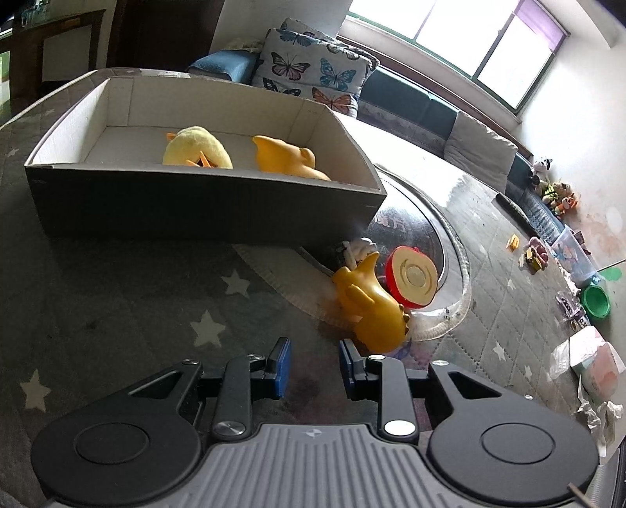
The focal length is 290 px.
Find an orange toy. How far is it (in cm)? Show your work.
Position in the image: (381, 328)
Edge pixels: (355, 268), (393, 349)
Size in pixels = √((393 - 355)² + (349 - 268)²) = 89 px
Actual size ≈ 6.4 cm
Distance from the camera = focal length · actual size / size in pixels = 290 · 6.4 / 89 = 20.9 cm
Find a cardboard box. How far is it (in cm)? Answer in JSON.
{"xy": [98, 179], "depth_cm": 13.4}
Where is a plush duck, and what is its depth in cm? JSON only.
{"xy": [194, 145], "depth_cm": 19.5}
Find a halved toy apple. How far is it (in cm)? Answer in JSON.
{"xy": [409, 270], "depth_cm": 25.0}
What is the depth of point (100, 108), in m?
0.212
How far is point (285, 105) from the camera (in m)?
0.310
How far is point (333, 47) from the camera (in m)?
1.220
